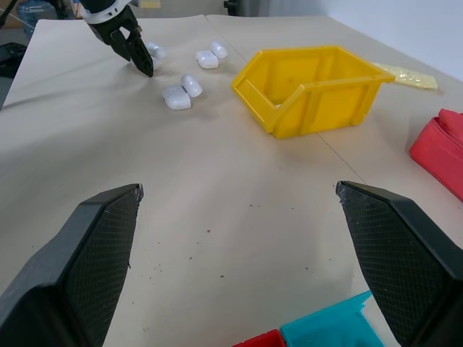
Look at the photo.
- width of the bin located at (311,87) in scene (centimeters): 19.1
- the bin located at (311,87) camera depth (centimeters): 33.7
